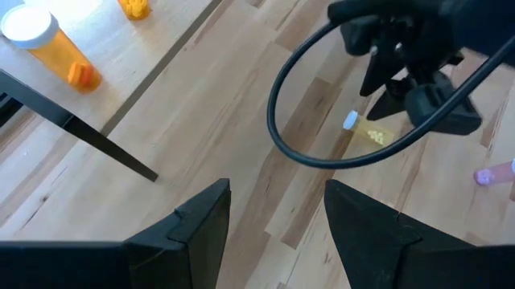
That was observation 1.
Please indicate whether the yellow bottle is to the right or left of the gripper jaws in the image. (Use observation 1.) left
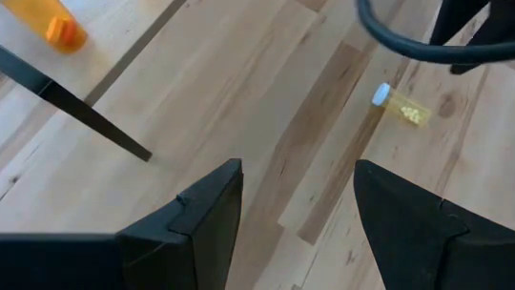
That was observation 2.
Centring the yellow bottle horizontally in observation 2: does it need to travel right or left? left
